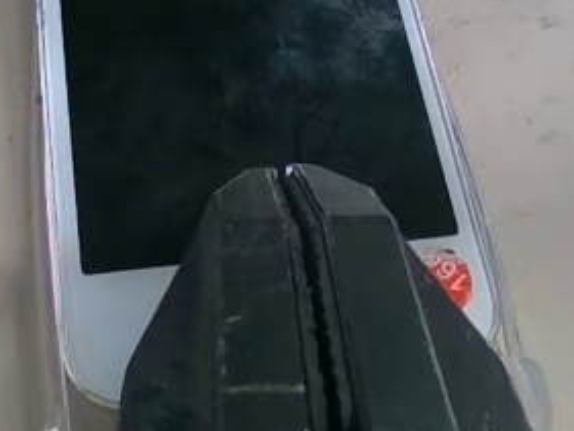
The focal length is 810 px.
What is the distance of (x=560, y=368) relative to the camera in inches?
4.34

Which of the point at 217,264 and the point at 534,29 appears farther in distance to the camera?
the point at 534,29

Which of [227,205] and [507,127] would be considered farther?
[507,127]

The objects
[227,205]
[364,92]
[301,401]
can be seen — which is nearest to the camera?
[301,401]

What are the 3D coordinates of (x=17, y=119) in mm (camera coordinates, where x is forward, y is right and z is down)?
(113, -39, -14)

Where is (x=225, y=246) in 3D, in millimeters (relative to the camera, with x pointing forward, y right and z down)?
(81, -6, 3)

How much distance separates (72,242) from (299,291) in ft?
0.14

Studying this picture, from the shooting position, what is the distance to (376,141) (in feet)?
0.38

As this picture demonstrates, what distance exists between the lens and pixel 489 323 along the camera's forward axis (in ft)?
0.36

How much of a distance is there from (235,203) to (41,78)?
1.54 inches

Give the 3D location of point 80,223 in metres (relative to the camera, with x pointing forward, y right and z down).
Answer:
(0.103, -0.027, 0.001)

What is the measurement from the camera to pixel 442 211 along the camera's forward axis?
11.4 centimetres

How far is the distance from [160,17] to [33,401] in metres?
0.06

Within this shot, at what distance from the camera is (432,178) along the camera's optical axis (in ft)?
0.38

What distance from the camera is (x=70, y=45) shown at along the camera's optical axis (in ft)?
0.37

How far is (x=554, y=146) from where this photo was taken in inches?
4.85

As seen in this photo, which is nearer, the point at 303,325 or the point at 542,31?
the point at 303,325

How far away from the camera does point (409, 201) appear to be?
0.11 m

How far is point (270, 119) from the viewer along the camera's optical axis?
113 millimetres

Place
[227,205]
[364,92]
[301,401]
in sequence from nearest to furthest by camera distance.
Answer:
[301,401], [227,205], [364,92]

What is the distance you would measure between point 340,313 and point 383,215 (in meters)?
0.02

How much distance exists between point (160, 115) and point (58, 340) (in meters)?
0.03
